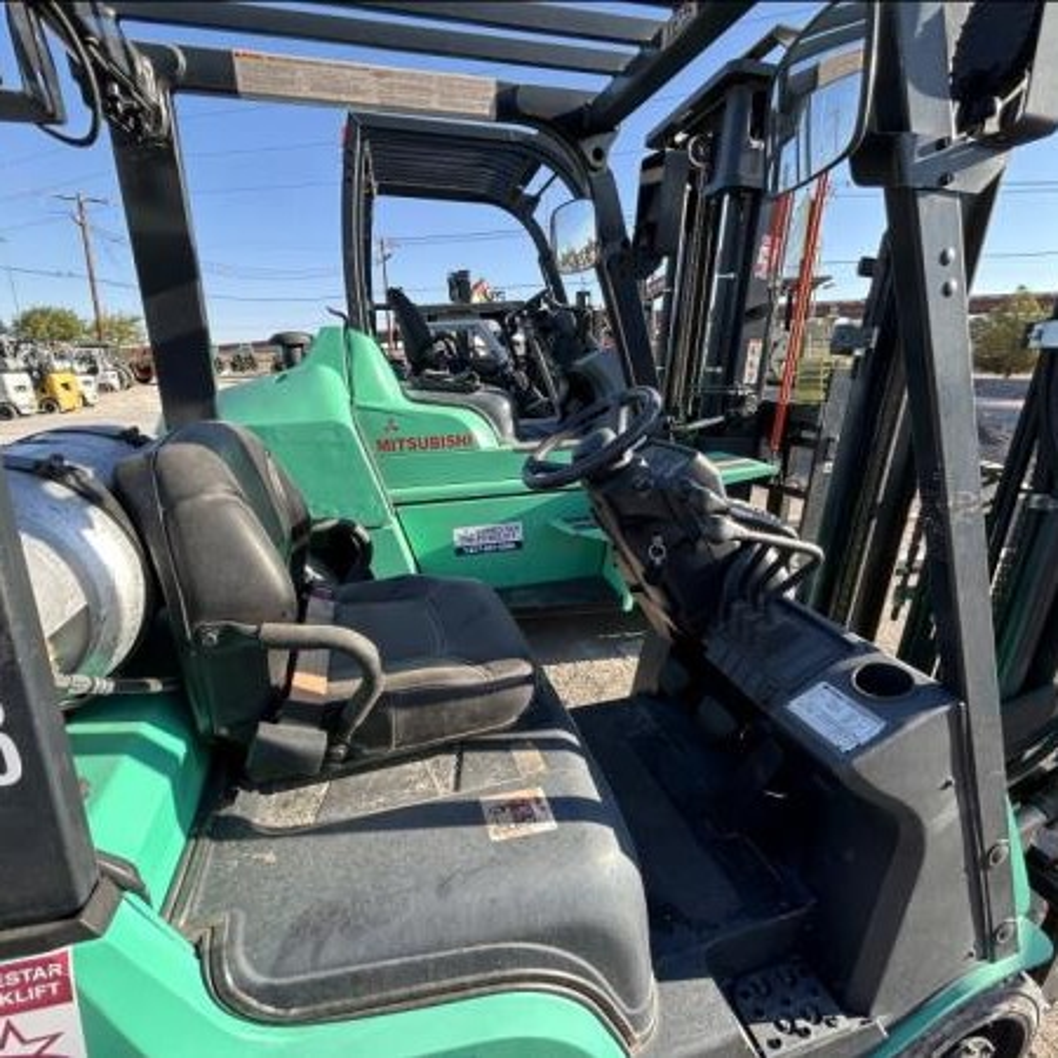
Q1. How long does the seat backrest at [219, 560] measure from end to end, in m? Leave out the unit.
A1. 0.47

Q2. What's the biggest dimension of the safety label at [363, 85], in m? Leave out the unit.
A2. 0.54

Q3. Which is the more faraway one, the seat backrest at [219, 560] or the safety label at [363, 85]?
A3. safety label

